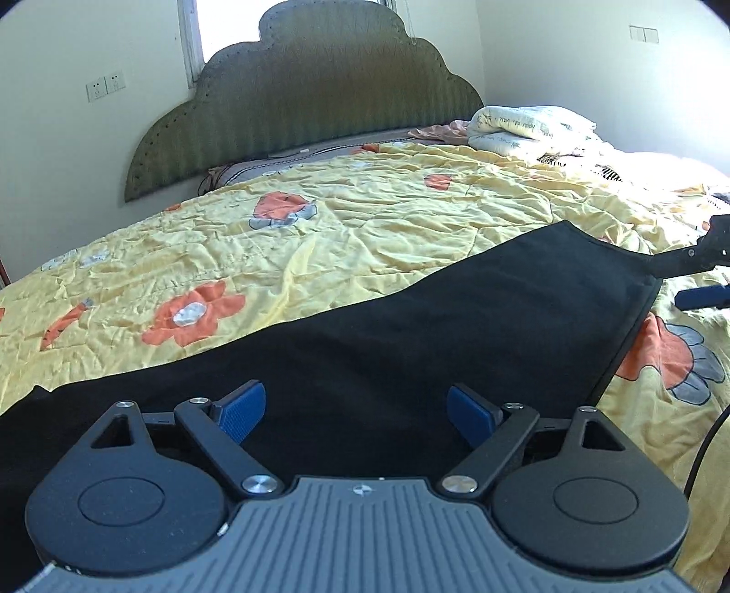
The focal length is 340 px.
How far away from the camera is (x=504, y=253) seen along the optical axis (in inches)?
11.45

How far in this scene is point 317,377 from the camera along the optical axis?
7.58 inches

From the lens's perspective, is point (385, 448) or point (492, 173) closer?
point (385, 448)

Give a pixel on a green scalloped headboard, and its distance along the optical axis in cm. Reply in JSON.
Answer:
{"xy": [310, 91], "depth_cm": 134.6}

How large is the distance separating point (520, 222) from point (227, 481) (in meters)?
0.395

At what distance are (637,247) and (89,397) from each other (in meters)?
0.527

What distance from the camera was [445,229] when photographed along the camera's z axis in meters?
0.362

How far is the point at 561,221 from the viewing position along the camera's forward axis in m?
0.340

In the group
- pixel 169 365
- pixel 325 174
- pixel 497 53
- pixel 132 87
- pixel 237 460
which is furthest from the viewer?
pixel 497 53

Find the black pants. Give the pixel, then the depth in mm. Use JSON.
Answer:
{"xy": [410, 337], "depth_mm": 214}

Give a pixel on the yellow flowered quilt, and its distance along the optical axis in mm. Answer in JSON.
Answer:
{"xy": [365, 219], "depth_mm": 419}

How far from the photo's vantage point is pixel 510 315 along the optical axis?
0.716 ft

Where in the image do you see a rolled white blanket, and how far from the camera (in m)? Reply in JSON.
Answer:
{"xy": [529, 125], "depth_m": 0.797}

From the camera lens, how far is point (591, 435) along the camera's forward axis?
7.6cm

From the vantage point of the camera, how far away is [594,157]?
0.748 m

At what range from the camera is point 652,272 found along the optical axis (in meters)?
0.239

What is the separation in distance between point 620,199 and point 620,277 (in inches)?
7.85

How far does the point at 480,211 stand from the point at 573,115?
3.156ft

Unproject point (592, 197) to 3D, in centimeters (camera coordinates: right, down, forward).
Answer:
(33.0, -15.4, 38.3)

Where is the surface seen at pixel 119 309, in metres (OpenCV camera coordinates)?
(-0.261, 0.004, 0.302)

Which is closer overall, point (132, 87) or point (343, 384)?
point (343, 384)
